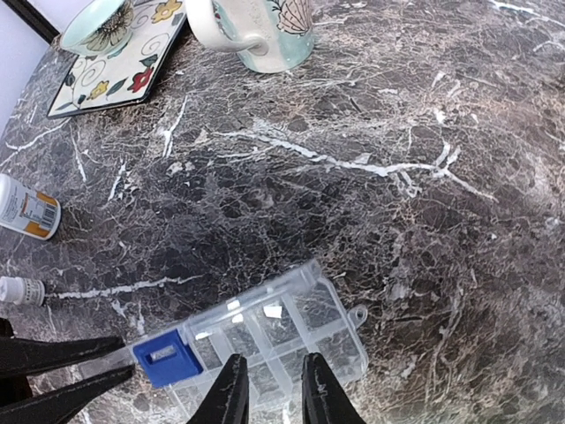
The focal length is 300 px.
I need to know which of the floral tile and the small white bottle located at 18,291 is closer to the gripper fingertips.
Answer: The small white bottle
What is the separation between the fingertips and the white pill bottle located at 30,212 (mm)?
Answer: Approximately 293mm
For this image, determine the depth of the blue latch. Answer in mm.
Answer: Approximately 101mm
What's the sideways correction so the jaws line up with the blue latch (mm)?
Answer: 40mm to the left
